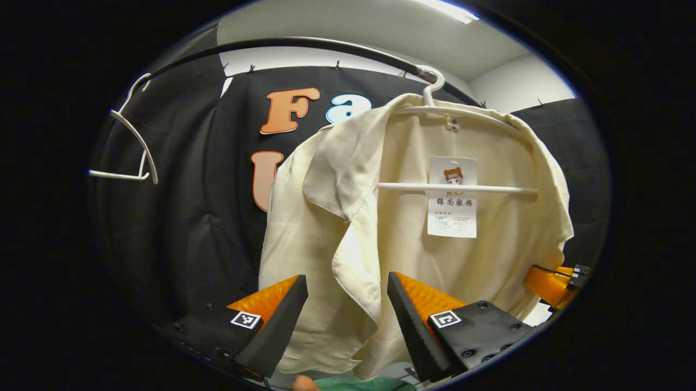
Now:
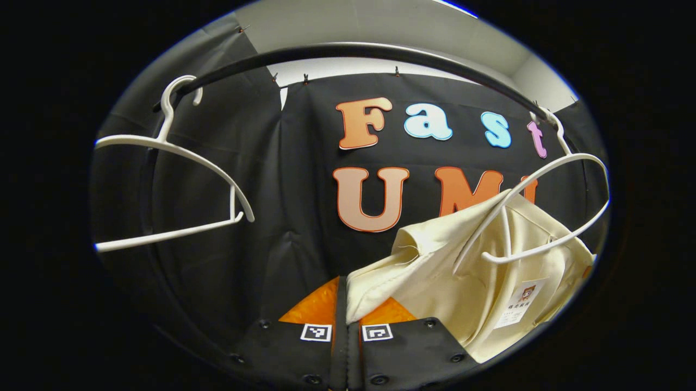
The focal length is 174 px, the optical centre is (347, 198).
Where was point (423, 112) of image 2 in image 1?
[349, 102]
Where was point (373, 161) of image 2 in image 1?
[289, 145]
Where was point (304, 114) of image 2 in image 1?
[239, 102]
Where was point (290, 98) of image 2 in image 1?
[232, 86]
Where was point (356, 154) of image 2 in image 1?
[276, 139]
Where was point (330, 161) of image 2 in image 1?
[251, 145]
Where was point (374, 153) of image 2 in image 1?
[293, 138]
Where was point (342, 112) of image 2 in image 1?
[271, 100]
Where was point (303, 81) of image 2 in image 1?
[248, 71]
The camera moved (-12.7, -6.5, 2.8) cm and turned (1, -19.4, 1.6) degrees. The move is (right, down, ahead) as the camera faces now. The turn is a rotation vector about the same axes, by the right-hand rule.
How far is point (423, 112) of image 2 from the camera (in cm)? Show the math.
Match in image 1: (349, 102)
Lens distortion: too large to triangulate
Estimated depth: about 70.9 cm
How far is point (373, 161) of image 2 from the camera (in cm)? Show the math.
Match in image 1: (289, 145)
Lens distortion: too large to triangulate
Estimated depth: about 70.2 cm
